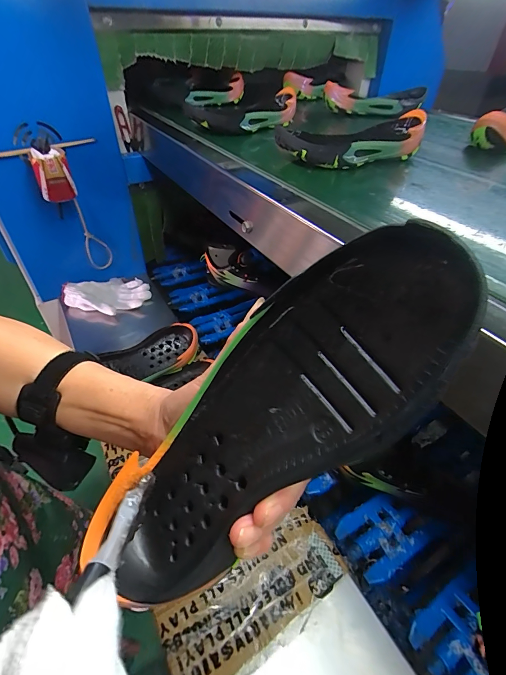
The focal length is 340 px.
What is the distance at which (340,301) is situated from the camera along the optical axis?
0.178 metres

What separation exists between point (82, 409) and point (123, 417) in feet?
0.122

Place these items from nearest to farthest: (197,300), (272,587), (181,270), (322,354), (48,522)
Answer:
1. (322,354)
2. (48,522)
3. (272,587)
4. (197,300)
5. (181,270)

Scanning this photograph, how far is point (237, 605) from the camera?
42.4 cm

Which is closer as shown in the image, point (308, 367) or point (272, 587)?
point (308, 367)

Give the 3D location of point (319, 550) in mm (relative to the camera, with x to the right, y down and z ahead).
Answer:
(91, 293, 470)

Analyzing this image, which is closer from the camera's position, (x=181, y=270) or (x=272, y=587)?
(x=272, y=587)

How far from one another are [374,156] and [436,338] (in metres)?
0.491

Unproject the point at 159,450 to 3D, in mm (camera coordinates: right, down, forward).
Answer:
(-60, 73, 220)

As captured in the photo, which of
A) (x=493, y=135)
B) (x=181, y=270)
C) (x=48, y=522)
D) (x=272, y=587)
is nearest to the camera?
(x=48, y=522)

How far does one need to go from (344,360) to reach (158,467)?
140mm

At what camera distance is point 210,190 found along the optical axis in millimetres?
535

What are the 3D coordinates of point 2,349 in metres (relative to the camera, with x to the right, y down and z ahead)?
(-0.206, 0.010, 0.281)

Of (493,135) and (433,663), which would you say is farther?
(493,135)

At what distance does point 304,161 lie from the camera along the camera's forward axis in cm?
50.0

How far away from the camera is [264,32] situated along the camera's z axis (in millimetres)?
801

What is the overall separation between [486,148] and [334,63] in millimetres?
599

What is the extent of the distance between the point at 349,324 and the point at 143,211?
0.865 m

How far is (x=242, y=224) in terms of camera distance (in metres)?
0.479

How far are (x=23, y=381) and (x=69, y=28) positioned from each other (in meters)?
0.756

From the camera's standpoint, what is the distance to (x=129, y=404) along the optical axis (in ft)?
0.840

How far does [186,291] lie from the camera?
96.3 cm

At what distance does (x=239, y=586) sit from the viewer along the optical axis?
1.444 ft
